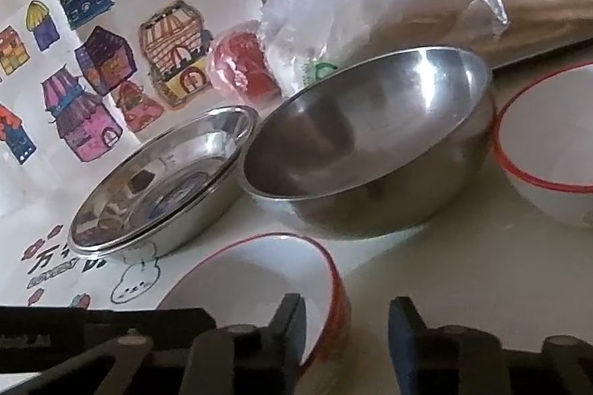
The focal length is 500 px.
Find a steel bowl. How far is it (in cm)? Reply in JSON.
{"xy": [382, 142], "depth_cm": 25.5}
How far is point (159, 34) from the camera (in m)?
0.483
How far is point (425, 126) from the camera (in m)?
0.243
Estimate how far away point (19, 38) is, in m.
0.458
